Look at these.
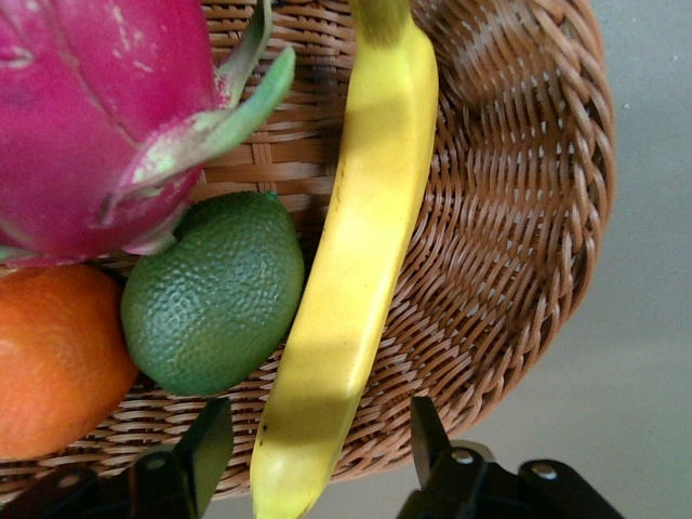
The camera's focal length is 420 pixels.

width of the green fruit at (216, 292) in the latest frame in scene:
5 cm
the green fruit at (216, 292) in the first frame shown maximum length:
8 cm
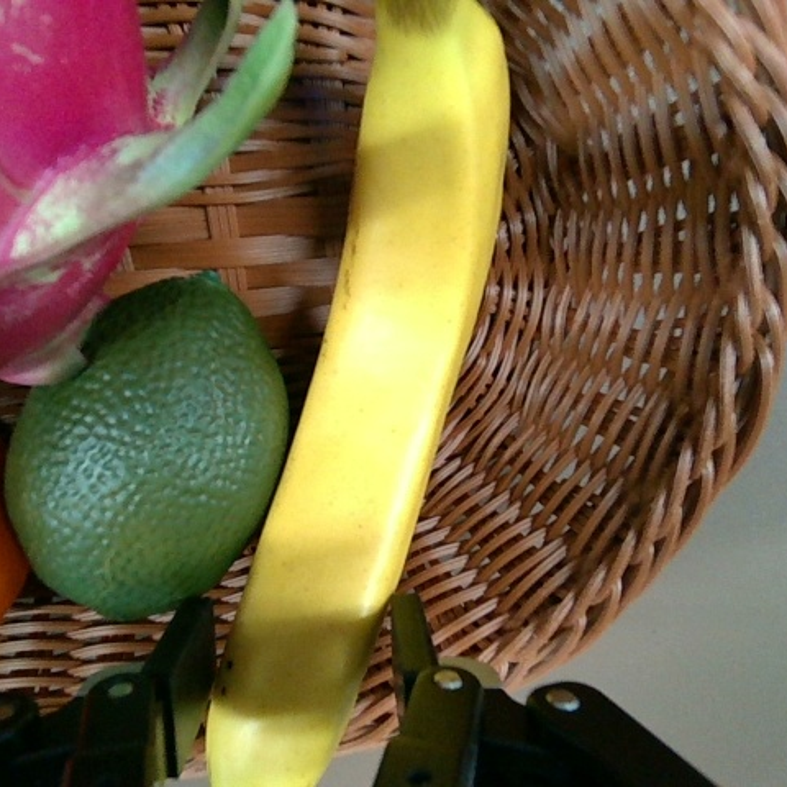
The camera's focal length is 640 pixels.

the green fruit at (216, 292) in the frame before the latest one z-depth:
15 cm
